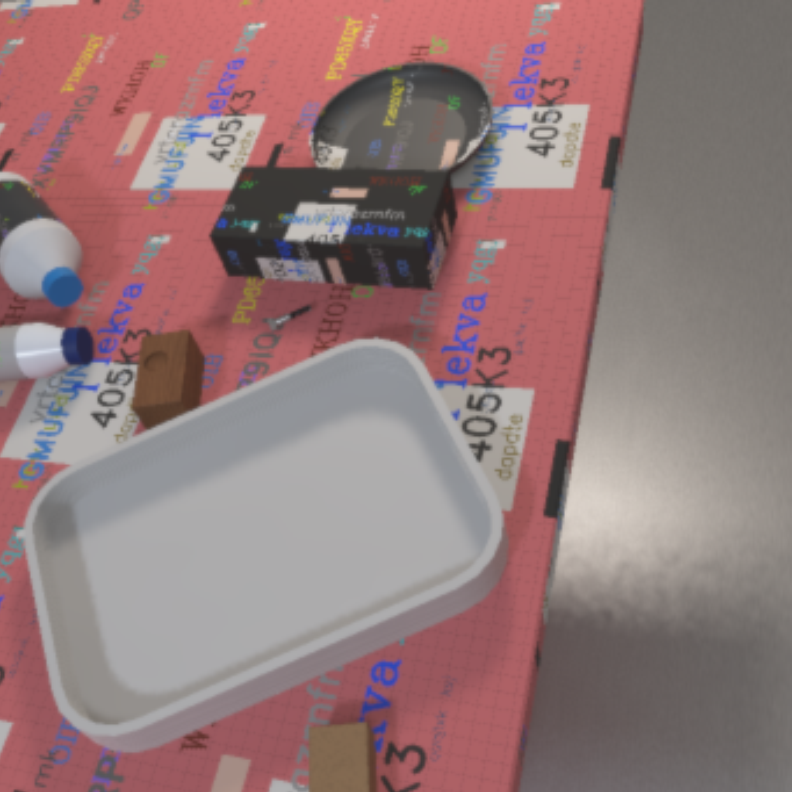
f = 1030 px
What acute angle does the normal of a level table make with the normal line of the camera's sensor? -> 38 deg.
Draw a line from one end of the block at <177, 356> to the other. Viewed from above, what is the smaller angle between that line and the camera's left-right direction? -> 88 deg.
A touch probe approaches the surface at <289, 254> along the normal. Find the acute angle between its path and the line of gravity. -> 90 deg.
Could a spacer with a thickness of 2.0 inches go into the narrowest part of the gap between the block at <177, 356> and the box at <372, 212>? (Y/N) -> Y.
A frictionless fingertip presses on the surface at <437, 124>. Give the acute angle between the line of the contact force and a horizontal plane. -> 90 deg.
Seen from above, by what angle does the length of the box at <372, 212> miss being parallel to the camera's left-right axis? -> 16 deg.
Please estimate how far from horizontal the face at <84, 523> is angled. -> 0 deg.
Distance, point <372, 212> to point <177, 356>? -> 7.1 inches.
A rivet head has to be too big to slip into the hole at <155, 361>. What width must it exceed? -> 0.7 inches.
